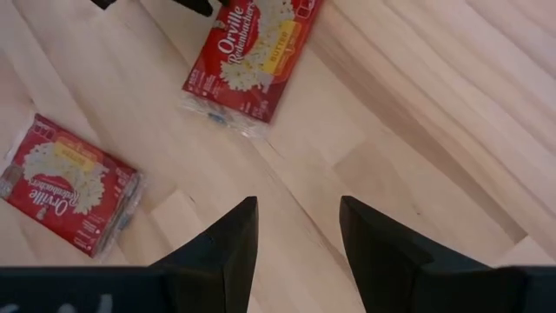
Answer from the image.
Question: In the direction the gripper is pointing, how far off is the red popcorn bag at pixel (x=68, y=183)? Tell me briefly.
Answer: Estimated 0.180 metres.

Question: how much to nudge the hand left or right for the red popcorn bag at pixel (x=68, y=183)
Tell me briefly.
Answer: Maybe 0.239 metres to the left.

